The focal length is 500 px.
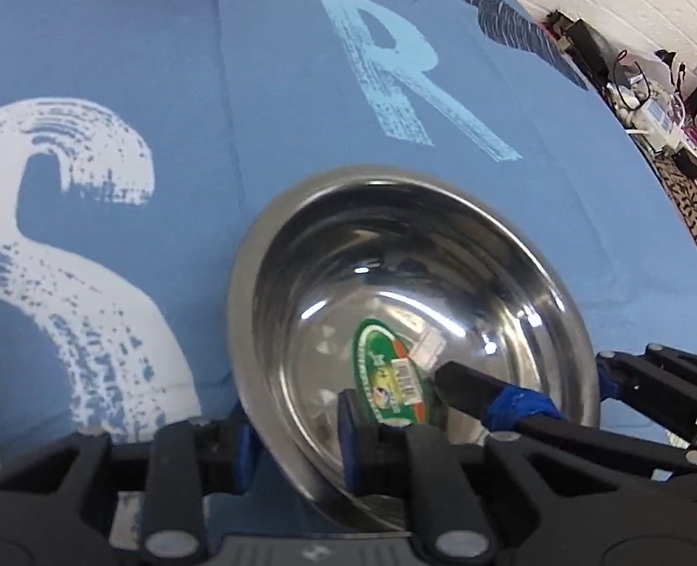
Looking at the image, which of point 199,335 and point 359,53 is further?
point 359,53

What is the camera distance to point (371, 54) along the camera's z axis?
33.9 cm

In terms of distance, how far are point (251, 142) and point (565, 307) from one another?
169 mm

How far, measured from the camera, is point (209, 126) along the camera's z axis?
0.23 metres

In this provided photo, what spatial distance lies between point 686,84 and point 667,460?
150.6cm

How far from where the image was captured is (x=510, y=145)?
0.34m

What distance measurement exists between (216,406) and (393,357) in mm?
74

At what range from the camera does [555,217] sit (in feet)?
1.04

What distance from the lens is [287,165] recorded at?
0.791 feet

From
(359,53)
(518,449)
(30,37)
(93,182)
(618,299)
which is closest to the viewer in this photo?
(518,449)

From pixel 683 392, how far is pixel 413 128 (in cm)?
22.1

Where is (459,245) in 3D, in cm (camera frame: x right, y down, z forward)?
(4.7, -1.6, 20.5)

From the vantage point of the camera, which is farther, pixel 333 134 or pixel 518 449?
pixel 333 134

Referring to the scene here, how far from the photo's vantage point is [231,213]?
0.696 ft

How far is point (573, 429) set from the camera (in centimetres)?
13.9

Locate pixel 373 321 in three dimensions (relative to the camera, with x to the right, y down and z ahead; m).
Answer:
(0.010, 0.015, 0.202)

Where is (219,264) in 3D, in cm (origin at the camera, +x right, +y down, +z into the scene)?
(-5.2, -0.7, 19.6)

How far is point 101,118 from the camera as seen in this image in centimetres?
21.2

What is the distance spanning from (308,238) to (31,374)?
0.11 m

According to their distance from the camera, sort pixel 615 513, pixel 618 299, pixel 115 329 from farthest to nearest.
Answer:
pixel 618 299 → pixel 115 329 → pixel 615 513

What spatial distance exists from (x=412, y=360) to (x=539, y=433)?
0.07 m

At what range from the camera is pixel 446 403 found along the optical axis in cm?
19.7

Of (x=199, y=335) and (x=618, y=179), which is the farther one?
(x=618, y=179)
